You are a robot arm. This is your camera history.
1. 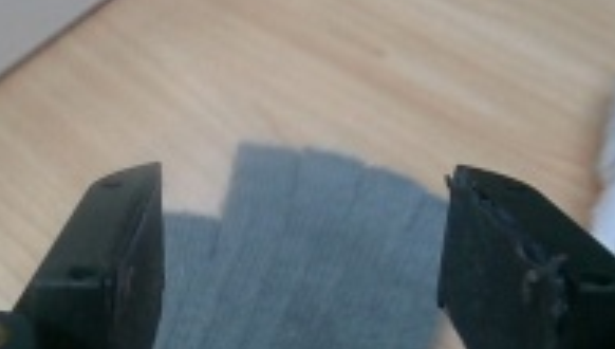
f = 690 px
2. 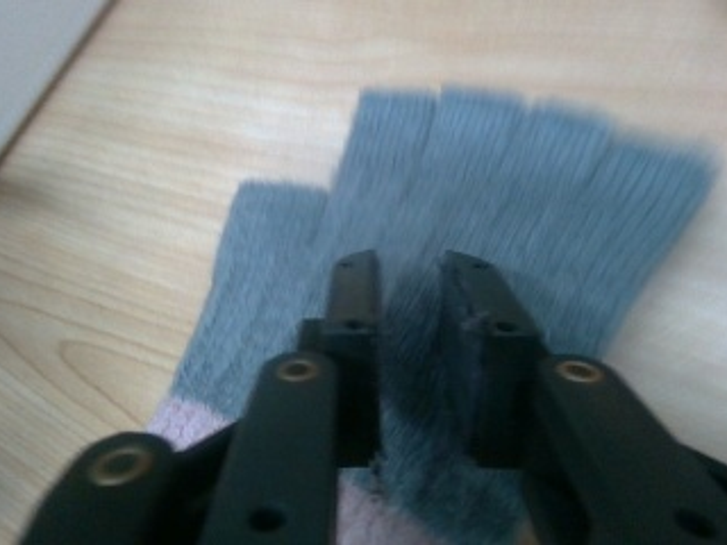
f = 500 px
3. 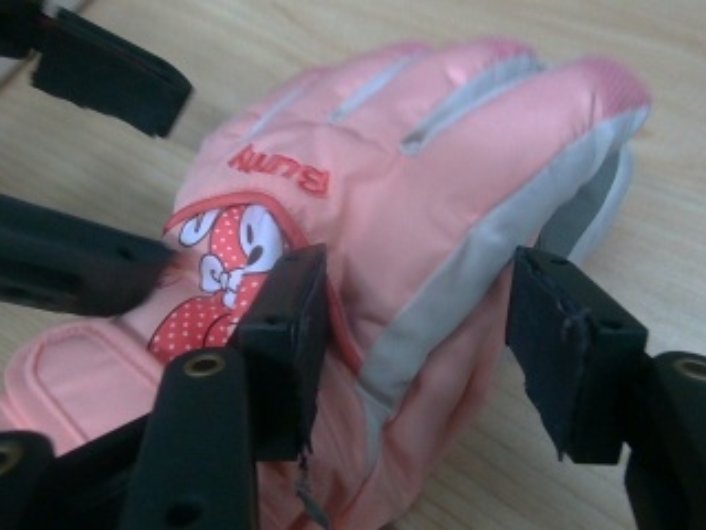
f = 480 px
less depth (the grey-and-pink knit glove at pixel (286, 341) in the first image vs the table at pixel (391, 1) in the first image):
The grey-and-pink knit glove
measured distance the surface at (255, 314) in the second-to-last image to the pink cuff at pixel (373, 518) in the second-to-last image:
5.3cm
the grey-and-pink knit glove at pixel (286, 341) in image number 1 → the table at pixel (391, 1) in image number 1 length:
18.0cm
